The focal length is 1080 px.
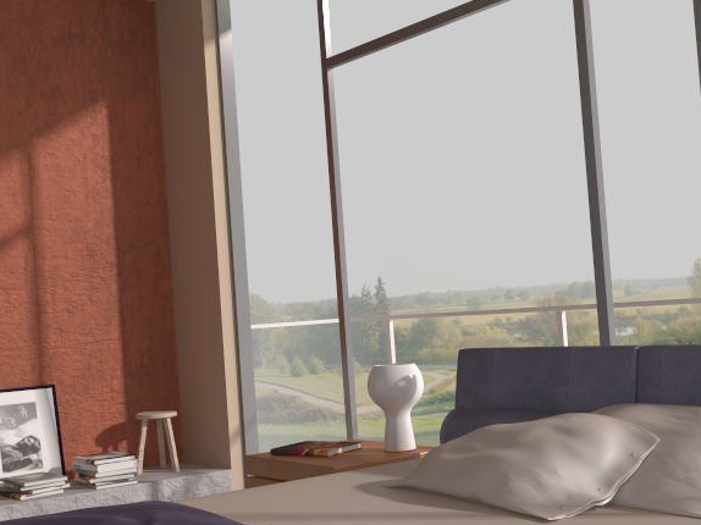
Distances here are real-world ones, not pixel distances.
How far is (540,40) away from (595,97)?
64.5ft

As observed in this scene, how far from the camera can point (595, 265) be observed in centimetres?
413

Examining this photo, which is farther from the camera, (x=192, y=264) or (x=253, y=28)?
(x=253, y=28)

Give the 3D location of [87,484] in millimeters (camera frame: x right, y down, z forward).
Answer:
(-1430, 1204, 5833)

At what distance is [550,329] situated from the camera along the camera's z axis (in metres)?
22.9

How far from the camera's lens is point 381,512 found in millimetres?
3008

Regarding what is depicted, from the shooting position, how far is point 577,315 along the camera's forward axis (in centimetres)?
2286

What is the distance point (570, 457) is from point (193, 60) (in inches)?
162

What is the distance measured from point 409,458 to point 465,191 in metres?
19.2

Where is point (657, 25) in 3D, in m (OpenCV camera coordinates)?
(6.45, -4.99, 23.02)

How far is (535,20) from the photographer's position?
23.2 meters

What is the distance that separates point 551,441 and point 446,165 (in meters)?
20.3

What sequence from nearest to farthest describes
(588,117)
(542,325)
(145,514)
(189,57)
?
(145,514) < (588,117) < (189,57) < (542,325)

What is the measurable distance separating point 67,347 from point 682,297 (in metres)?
18.6

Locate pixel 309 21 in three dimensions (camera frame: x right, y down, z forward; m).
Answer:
(-0.89, -5.21, 23.39)

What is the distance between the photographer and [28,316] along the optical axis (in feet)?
20.0

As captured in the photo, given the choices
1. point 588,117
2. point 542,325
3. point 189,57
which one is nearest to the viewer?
point 588,117

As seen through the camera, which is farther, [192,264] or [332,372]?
[332,372]

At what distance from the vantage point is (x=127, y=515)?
304 centimetres

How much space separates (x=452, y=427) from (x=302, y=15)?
20481 millimetres

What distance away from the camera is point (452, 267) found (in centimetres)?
2304

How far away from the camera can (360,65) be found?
918 inches

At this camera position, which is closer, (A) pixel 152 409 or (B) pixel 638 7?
(A) pixel 152 409
